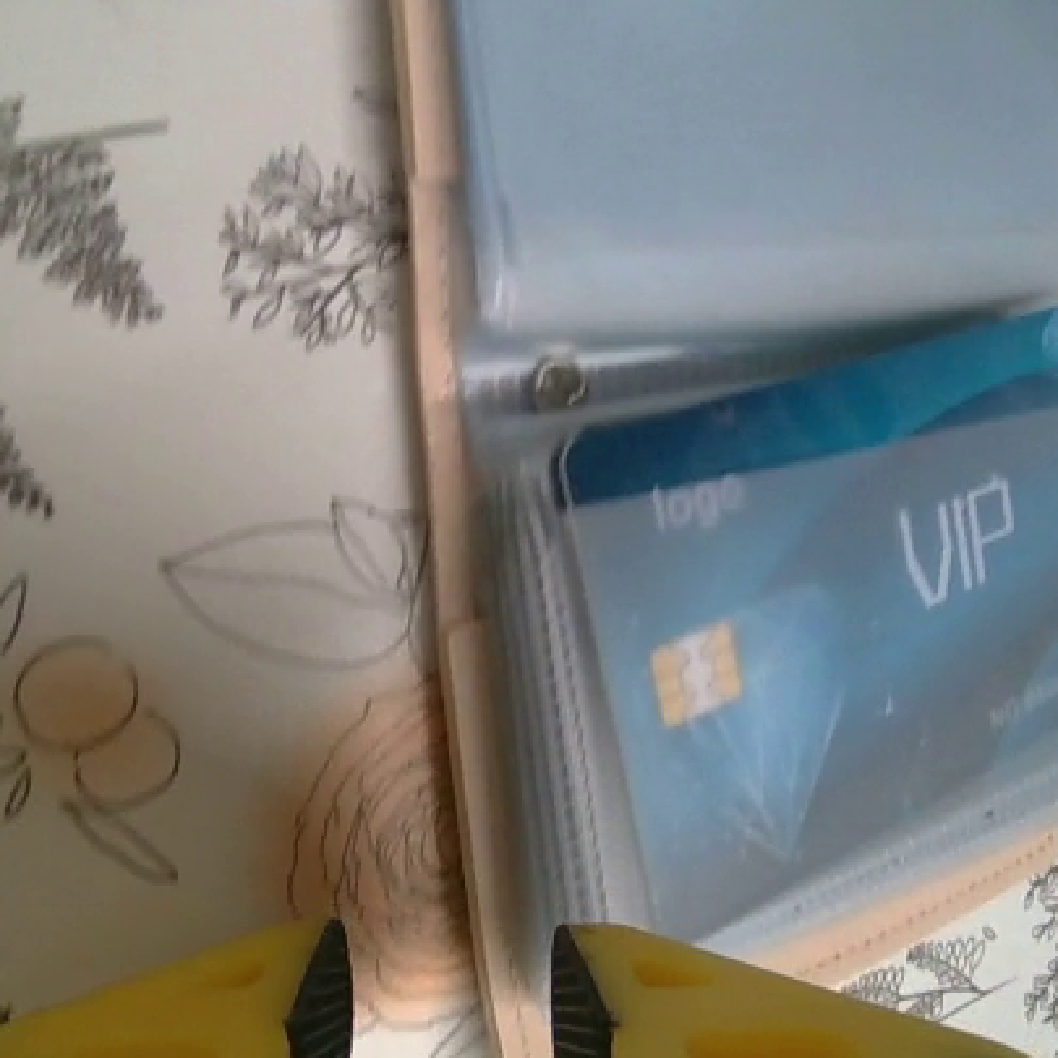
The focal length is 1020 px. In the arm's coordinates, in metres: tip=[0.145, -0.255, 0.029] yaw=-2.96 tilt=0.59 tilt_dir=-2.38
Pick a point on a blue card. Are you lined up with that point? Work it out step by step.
Blue card: at (850, 573)
Where the gripper would land: (376, 896)
Gap right in the image ≈ 0.052 m
Gap up in the image ≈ 0.033 m
Image right, in the arm's axes = (cos(yaw), sin(yaw)) = (cos(-2.96), sin(-2.96)) = (-0.984, -0.181)
Image up, in the arm's axes = (-sin(yaw), cos(yaw)) = (0.181, -0.984)
Move = gap right × image right + gap up × image up = 0.052 × (-0.984, -0.181) + 0.033 × (0.181, -0.984) = (-0.045, -0.042) m
New position = tip + move = (0.145, -0.255) + (-0.045, -0.042) = (0.100, -0.297) m
Length of the move = √((-0.045)² + (-0.042)²) = 0.062 m
Lined up (within 0.02 m)? 0.062 ≥ 0.02, so no
